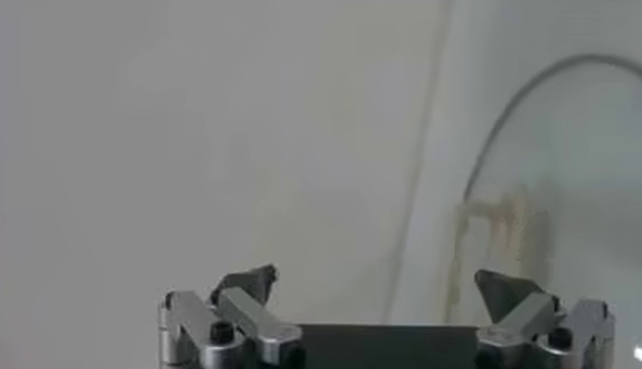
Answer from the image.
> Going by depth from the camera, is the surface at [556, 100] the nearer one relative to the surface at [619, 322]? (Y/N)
N.
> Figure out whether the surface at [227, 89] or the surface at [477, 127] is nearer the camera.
The surface at [477, 127].
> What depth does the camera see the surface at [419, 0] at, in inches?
23.4 inches.
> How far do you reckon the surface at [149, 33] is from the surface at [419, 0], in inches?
12.5 inches.
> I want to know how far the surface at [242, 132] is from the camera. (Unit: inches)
24.3 inches.
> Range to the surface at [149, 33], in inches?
23.5 inches.
